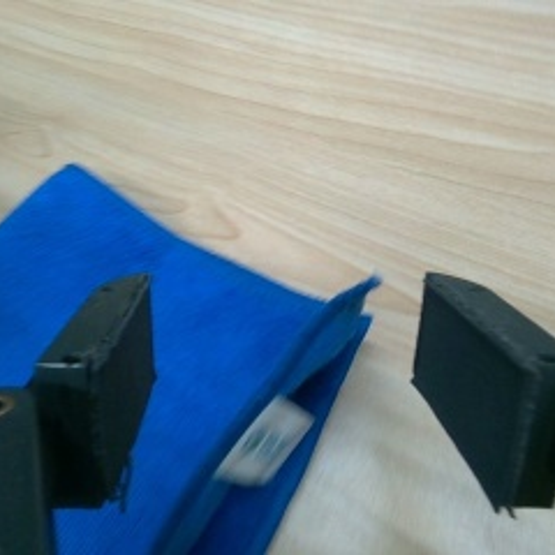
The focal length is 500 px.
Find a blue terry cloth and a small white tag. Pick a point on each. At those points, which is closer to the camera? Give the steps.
Blue terry cloth: pixel (257, 341), depth: about 15.9 cm
Small white tag: pixel (274, 433), depth: about 13.4 cm
Comparison: 13.4 < 15.9
Closer to the camera: small white tag
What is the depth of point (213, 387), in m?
0.15
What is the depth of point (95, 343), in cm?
7.2
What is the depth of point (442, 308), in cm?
8.9
